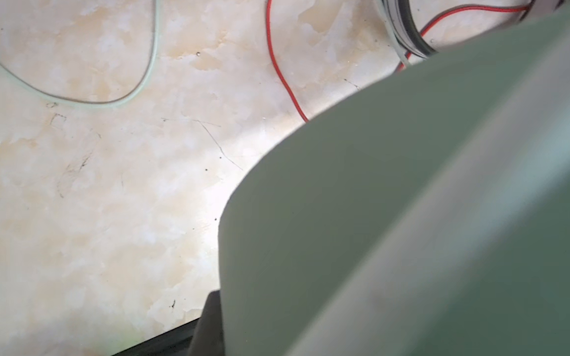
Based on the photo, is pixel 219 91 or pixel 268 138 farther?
pixel 268 138

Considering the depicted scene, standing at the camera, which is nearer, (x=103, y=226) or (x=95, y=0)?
(x=95, y=0)

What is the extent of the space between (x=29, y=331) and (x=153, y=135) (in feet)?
0.757

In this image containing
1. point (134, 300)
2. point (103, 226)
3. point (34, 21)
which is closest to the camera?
point (34, 21)

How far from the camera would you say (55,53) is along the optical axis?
0.258m

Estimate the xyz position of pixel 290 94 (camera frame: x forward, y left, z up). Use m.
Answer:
(0.310, -0.004, 0.075)

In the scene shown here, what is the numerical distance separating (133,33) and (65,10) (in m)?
0.063

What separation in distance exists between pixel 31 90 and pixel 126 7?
0.369ft

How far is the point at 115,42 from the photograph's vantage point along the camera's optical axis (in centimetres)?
26.6

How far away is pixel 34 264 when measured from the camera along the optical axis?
0.309 m

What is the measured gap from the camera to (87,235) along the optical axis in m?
0.311

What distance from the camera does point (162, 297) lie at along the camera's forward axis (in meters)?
0.344

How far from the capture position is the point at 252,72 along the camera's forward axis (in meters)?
0.298

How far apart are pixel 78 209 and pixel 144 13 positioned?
0.186 meters

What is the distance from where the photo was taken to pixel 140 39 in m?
0.270

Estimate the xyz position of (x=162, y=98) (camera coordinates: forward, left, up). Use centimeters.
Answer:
(28.9, 11.4, 6.9)

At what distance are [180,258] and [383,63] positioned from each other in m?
0.265

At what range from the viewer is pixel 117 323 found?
34.3 centimetres

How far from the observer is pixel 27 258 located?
30.6 cm

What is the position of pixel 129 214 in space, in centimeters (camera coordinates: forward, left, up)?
(31.3, 15.2, -3.3)

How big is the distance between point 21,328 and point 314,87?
0.370m

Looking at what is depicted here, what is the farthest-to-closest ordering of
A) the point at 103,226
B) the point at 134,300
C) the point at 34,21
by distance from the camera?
the point at 134,300 → the point at 103,226 → the point at 34,21

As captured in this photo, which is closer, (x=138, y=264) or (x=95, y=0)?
(x=95, y=0)
